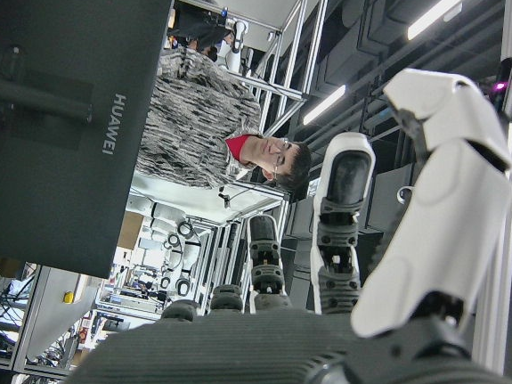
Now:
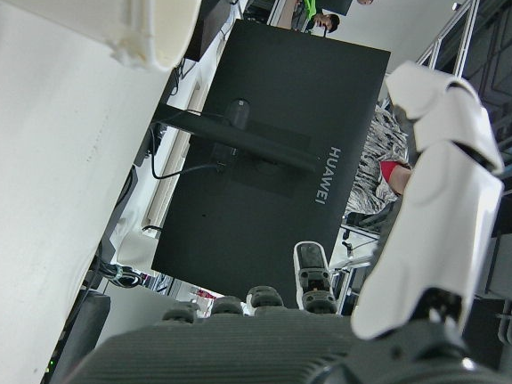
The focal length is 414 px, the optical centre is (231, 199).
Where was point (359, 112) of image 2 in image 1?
[143, 56]
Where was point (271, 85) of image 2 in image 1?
[47, 30]
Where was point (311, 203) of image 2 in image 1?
[98, 154]
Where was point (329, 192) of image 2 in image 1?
[116, 142]
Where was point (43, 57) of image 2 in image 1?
out of view
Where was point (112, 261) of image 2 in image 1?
out of view
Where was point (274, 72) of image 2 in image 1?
[50, 15]
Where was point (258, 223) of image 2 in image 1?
[44, 179]
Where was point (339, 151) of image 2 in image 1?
[124, 98]
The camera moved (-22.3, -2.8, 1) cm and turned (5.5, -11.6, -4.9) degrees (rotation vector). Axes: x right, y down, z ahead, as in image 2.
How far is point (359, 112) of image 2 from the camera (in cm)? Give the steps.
Same point in image 1: (143, 56)
Lens distortion: small
Without the rotation = (143, 56) rotated by (-5.5, 11.6, 4.9) degrees = (240, 98)
Shift in x = 240 - 359 = -119 px
Pixels from centre = 240 - 231 = 9 px
Depth = (focal length × move right - pixels from centre × move ahead) / shift = (414 × (-22.3) - 9 × 1) / (-119) = (-9232.2 - 9) / (-119) = -9241.2 / (-119) = 77.7 cm
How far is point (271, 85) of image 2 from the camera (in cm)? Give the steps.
Same point in image 1: (47, 30)
Lens distortion: small
Without the rotation = (47, 30) rotated by (-5.5, 11.6, 4.9) degrees = (156, 73)
Shift in x = 156 - 271 = -115 px
Pixels from centre = 156 - 231 = -75 px
Depth = (focal length × move right - pixels from centre × move ahead) / shift = (414 × (-22.3) - (-75) × 1) / (-115) = (-9232.2 - (-75)) / (-115) = -9157.2 / (-115) = 79.6 cm
